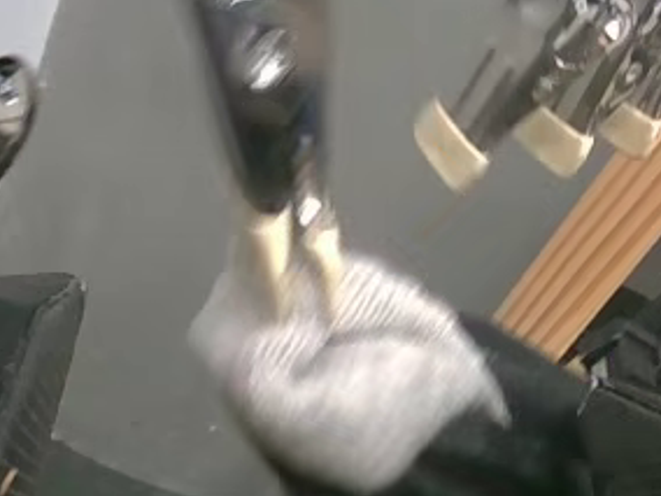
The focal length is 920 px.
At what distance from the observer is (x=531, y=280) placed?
0.62 m

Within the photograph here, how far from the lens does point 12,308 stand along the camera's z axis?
81mm

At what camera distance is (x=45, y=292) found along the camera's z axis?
0.282 ft

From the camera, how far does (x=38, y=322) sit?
7.9cm

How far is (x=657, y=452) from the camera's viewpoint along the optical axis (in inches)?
3.50

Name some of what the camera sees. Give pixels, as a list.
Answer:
- metal clip (259, 98)
